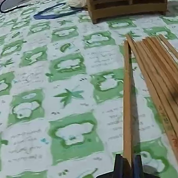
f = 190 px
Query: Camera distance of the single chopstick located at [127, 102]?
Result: 167mm
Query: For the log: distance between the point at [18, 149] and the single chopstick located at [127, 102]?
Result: 110mm
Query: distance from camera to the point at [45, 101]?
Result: 189mm
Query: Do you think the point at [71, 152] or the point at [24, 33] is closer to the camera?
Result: the point at [71, 152]
